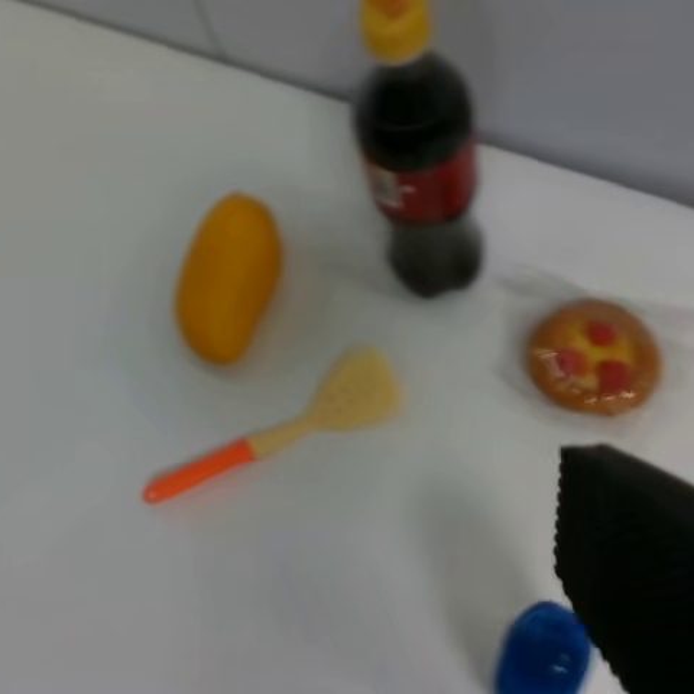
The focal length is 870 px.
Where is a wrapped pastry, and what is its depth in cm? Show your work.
Pixel: (592, 356)
Opposite edges: (584, 413), (602, 301)
Size in pixels = √((602 − 584)² + (413 − 301)²) = 113 px
Physical size ≈ 7.0 cm
Distance from the camera = focal length × physical size ÷ size in pixels = 870 × 7.0 ÷ 113 = 53.9 cm
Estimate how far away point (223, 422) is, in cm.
58.1
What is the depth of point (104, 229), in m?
0.663
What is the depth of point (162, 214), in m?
0.657
